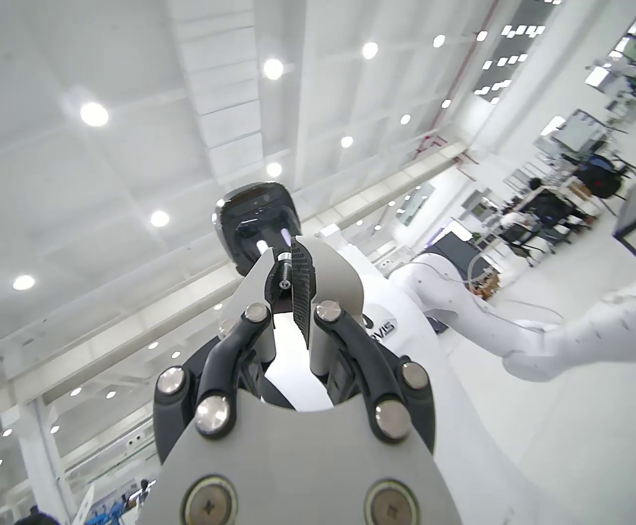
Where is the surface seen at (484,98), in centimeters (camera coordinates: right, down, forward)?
(395.3, -343.7, 483.8)

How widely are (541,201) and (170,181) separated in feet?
15.225

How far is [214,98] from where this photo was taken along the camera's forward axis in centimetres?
274.7

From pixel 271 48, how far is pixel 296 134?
1.090 metres

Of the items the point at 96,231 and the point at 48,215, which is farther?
the point at 96,231

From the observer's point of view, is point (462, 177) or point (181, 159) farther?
point (462, 177)

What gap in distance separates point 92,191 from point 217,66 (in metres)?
1.985

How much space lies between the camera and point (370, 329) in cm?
32.1

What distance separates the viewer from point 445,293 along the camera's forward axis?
445 mm

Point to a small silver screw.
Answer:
(282, 277)

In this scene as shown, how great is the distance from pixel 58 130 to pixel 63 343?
11.614 ft

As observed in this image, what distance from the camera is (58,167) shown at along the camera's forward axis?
7.516 feet

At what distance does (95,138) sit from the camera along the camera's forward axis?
7.648ft

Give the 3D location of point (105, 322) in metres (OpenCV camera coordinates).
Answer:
(-3.447, 1.162, 4.054)

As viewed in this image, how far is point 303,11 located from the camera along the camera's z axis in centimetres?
244.3

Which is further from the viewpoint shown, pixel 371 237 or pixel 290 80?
pixel 371 237

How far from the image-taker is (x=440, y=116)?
5.323m

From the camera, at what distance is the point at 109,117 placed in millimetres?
2283
